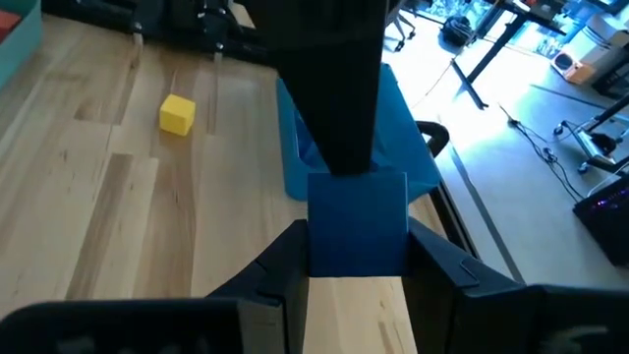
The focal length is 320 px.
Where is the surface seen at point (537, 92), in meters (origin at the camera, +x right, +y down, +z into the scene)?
(2.460, -0.968, 3.603)

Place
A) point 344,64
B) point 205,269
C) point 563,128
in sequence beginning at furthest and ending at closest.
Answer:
point 563,128, point 205,269, point 344,64

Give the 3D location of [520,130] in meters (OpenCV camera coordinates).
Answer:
(1.801, -0.431, 2.864)

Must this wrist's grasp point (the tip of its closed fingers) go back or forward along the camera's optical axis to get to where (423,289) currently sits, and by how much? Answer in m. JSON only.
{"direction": "back", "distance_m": 0.031}

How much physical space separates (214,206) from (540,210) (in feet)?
8.067

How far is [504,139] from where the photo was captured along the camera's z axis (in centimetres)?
264.0

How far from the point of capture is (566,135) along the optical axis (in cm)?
312.7

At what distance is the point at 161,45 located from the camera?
45.3 centimetres

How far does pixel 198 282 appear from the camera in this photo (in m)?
0.279

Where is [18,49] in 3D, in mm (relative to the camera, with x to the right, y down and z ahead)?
(-311, -132, 326)

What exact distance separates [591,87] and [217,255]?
5809mm

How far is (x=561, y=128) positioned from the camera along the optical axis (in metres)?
3.135

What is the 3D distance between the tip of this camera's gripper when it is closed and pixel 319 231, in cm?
1.9

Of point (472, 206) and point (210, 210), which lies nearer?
point (210, 210)

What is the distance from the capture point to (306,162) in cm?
40.9

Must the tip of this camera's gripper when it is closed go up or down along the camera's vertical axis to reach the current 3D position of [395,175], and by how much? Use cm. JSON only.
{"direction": "up", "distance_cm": 1.9}

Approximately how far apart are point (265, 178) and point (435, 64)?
3.122 meters

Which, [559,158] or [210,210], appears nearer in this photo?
[210,210]

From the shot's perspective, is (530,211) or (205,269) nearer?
(205,269)

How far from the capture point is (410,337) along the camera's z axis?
0.324m

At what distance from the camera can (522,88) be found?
3487mm

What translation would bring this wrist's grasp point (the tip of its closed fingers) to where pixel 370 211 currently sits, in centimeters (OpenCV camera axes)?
(0.4, -0.9, -1.6)

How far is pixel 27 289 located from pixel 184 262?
4.23 inches

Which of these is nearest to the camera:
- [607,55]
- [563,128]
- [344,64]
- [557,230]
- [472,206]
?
[344,64]

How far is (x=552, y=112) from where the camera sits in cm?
342.4

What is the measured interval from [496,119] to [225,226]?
3.040m

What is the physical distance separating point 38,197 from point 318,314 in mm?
268
